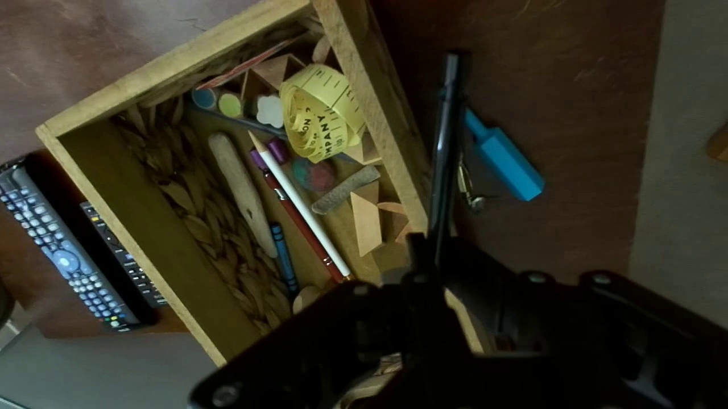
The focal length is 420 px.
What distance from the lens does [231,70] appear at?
1.006ft

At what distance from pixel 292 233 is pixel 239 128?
107 mm

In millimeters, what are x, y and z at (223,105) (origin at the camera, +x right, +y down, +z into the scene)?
(-111, -80, 322)

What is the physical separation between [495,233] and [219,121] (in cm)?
26.2

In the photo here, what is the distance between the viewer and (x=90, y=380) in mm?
529

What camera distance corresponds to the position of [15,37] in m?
0.337

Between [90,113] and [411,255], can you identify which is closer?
[411,255]

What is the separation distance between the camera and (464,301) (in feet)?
0.480

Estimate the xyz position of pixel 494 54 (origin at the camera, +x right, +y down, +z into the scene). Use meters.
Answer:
(0.094, -0.114, 0.307)

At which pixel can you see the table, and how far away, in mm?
[569, 84], 311 mm

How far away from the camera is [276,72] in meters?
0.309

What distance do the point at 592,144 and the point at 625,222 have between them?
0.273 feet

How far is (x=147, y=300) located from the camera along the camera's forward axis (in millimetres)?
456

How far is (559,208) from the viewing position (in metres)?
0.363

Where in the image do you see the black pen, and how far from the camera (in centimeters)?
(447, 147), 14.0 centimeters

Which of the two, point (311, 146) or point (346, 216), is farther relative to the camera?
point (346, 216)

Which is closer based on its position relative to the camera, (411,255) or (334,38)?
(411,255)

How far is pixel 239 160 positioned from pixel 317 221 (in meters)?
0.085

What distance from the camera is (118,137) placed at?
0.958 feet
